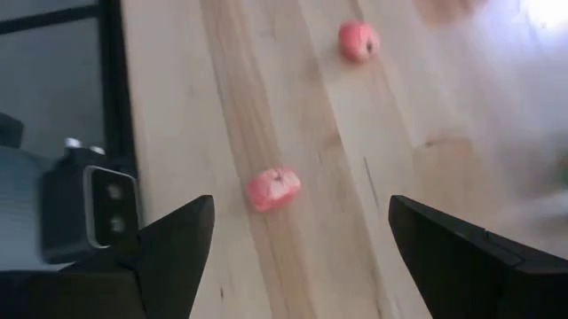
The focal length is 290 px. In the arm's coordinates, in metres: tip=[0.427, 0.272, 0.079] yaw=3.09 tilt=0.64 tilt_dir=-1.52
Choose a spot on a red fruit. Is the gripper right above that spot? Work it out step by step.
Red fruit: pixel (272, 189)
Spot straight below the gripper: (307, 222)
Offset right in the picture ≈ -0.021 m
Offset up in the picture ≈ 0.019 m
Picture right, in the arm's axes = (cos(yaw), sin(yaw)) = (cos(3.09), sin(3.09)) = (-0.999, 0.052)
Picture up, in the arm's axes = (-sin(yaw), cos(yaw)) = (-0.052, -0.999)
Move = offset right * picture right + offset up * picture up = -0.021 * (-0.999, 0.052) + 0.019 * (-0.052, -0.999) = (0.020, -0.020) m
Target = tip + move = (0.427, 0.272) + (0.020, -0.020) = (0.447, 0.252) m
Distance to move = sqrt(0.020^2 + (-0.020)^2) = 0.028 m
Lined up (within 0.02 m)? 0.028 >= 0.02, so no
